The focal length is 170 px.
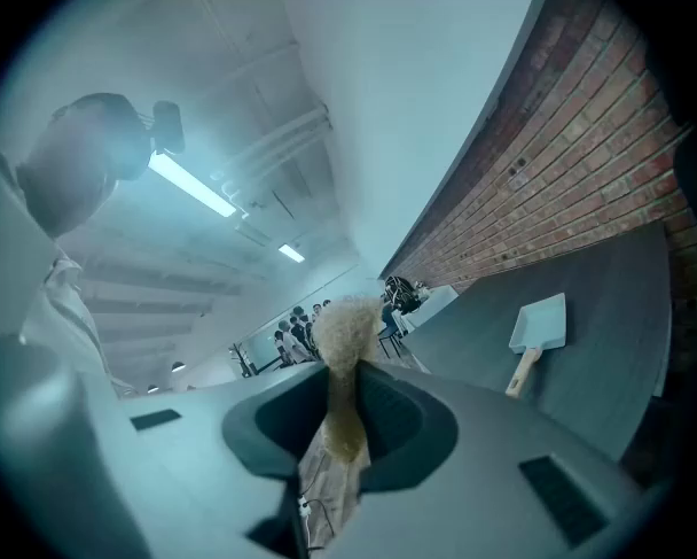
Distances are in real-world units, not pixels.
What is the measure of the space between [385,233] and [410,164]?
120.9cm

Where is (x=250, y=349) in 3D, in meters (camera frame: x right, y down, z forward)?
(-2.816, 2.039, 4.399)

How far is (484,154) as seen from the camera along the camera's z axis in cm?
61.3

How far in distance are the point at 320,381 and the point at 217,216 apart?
9.735ft

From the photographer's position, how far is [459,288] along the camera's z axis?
5.111ft

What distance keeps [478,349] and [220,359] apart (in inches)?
208.90

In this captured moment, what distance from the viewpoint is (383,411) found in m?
0.077

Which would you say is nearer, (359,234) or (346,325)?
(346,325)

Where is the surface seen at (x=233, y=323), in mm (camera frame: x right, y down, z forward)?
(-3166, 1217, 4162)

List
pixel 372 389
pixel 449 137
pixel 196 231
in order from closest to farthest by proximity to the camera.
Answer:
pixel 372 389 < pixel 449 137 < pixel 196 231

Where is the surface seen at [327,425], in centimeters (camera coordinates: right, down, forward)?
(-1.4, 10.4, 10.2)

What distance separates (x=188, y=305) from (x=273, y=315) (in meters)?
2.271

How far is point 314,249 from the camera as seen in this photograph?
4744 millimetres

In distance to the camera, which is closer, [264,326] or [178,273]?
[178,273]

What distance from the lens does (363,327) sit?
0.342ft

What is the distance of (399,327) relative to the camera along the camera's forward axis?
228.4cm

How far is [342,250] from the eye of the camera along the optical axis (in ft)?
16.517

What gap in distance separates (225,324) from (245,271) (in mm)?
1675

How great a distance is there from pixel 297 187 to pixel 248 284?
134.07 inches

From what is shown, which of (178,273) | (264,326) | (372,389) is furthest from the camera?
(264,326)

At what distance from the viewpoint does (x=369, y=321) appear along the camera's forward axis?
0.106 m

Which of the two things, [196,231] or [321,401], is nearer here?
[321,401]

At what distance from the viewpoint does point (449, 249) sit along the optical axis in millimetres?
1375
